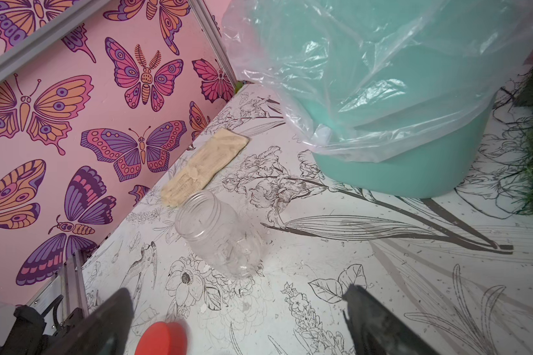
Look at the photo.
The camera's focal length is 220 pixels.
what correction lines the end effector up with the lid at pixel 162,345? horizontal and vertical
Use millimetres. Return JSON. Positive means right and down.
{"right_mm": -103, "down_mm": 233}
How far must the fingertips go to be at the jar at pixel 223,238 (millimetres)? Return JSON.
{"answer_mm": 172}
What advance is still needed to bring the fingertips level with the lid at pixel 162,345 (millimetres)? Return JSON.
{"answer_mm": 105}
